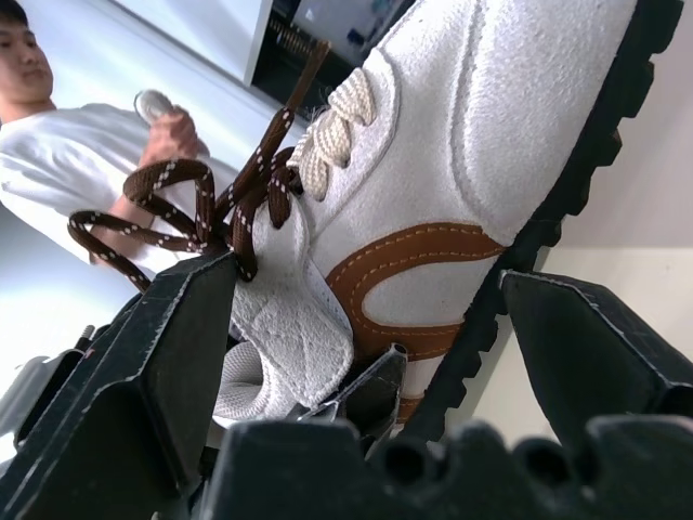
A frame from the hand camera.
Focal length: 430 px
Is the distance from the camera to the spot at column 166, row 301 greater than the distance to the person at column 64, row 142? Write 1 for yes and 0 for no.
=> 0
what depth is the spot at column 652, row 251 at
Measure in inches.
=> 10.1 inches
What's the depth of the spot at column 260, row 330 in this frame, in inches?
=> 4.5 inches
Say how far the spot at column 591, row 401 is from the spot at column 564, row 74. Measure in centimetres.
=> 7.2 centimetres
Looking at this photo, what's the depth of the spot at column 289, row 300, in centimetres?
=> 11.0 centimetres
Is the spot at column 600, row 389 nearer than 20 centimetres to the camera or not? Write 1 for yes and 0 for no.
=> 1
